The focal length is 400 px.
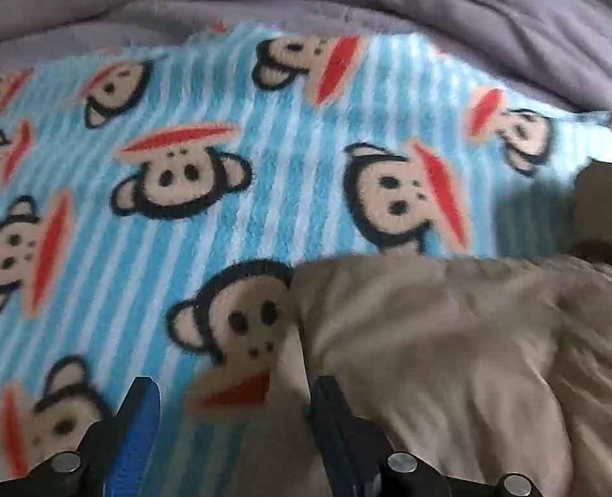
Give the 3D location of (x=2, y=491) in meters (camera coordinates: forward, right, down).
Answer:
(0.053, -0.061, 0.050)

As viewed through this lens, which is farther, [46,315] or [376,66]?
[376,66]

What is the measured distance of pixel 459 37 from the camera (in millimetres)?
300

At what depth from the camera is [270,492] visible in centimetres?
10.4

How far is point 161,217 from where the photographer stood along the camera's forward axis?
19.9cm

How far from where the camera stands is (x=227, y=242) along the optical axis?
19.5 centimetres

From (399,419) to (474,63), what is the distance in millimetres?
295

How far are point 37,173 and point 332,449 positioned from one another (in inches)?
9.67

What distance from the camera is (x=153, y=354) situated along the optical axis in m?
0.166

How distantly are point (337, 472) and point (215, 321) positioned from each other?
107mm

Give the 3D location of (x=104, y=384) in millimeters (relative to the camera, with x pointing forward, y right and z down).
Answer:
(156, -90, 61)

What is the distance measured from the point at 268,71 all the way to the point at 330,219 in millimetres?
113

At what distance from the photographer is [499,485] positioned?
0.069 meters

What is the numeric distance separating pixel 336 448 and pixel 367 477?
0.052ft

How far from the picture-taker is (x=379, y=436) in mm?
87

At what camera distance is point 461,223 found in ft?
0.687

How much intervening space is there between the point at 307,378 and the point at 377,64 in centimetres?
21.0

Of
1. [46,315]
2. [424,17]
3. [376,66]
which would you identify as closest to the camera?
[46,315]

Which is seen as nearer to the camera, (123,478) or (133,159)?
(123,478)

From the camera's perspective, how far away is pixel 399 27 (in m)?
0.304

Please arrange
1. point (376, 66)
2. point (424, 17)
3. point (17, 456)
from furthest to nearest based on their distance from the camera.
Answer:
point (424, 17), point (376, 66), point (17, 456)

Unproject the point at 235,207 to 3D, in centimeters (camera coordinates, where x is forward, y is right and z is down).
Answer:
(20.4, -3.6, -2.1)
